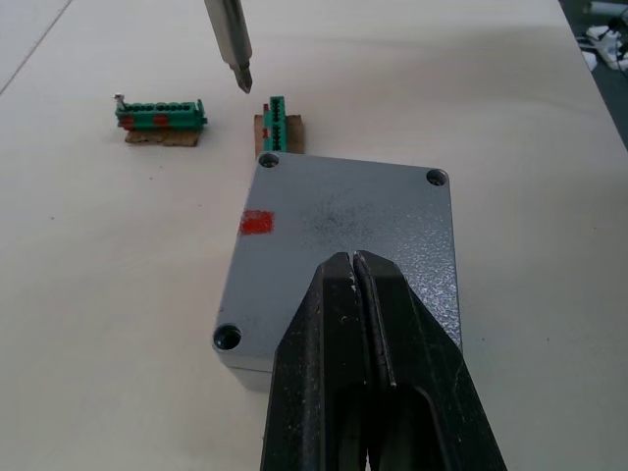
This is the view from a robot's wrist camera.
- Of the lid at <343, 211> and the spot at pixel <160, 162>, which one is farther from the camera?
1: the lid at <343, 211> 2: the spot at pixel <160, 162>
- 2: the spot at pixel <160, 162>
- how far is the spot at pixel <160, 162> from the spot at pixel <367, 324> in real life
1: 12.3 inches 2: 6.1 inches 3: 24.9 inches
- 2: 6.1 inches
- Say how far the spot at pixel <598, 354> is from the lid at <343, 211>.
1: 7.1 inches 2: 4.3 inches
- 2: 4.3 inches
